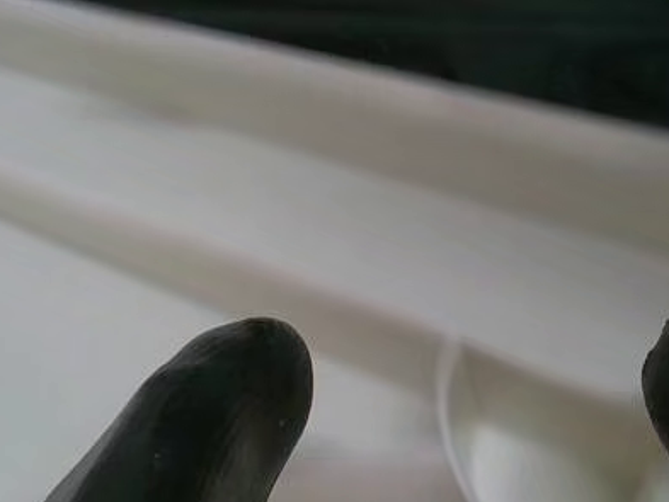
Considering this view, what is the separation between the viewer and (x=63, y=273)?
0.664 ft

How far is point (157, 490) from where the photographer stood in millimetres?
61

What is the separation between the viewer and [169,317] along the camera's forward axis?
0.585ft

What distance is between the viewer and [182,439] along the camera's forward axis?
2.61 inches

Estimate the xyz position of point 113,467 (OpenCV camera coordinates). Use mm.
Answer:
(-20, 20, 64)

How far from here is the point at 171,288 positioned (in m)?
0.186

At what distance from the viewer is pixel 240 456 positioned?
0.072 meters

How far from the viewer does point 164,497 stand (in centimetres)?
6.1

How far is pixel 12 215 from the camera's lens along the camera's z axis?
0.227 meters

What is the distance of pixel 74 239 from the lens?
21.1 centimetres

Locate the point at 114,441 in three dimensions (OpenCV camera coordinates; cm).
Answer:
(-2.1, 1.8, 6.8)
